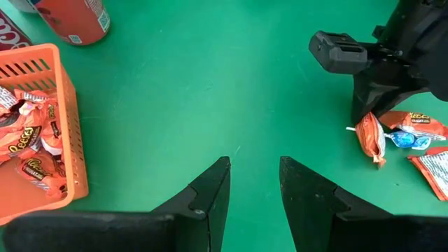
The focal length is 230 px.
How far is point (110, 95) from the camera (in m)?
0.260
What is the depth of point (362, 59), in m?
0.193
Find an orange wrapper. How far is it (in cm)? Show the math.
Location: (369, 129)
Edges: (364, 118), (382, 164)
Span in pixels = √((382 - 364)² + (164 - 118)²) = 49 px
Real span ≈ 5.8 cm
Depth = focal length · real span / span in pixels = 230 · 5.8 / 49 = 27.2 cm
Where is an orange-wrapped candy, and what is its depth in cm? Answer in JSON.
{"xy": [40, 169], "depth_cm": 20.3}
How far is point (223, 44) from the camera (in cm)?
30.3
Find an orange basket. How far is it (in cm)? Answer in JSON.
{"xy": [31, 68], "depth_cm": 22.9}
